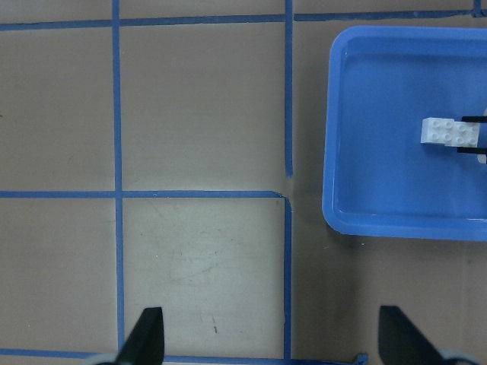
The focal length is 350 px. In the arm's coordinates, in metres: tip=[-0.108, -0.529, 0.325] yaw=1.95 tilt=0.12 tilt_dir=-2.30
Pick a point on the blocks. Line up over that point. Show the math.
Blocks: at (450, 132)
Going straight down, the gripper lands at: (269, 222)
Gap right in the image: about 0.233 m
Gap up in the image: about 0.116 m
Image right, in the arm's axes = (cos(yaw), sin(yaw)) = (cos(1.95), sin(1.95)) = (-0.370, 0.929)
Image up, in the arm's axes = (-sin(yaw), cos(yaw)) = (-0.929, -0.370)
Move = gap right * image right + gap up * image up = 0.233 * (-0.370, 0.929) + 0.116 * (-0.929, -0.370) = (-0.194, 0.174) m
Goal = tip + move = (-0.108, -0.529) + (-0.194, 0.174) = (-0.302, -0.355) m
Distance to move = sqrt((-0.194)^2 + 0.174^2) = 0.261 m
Lined up to begin with (within 0.02 m)? 0.261 >= 0.02, so no
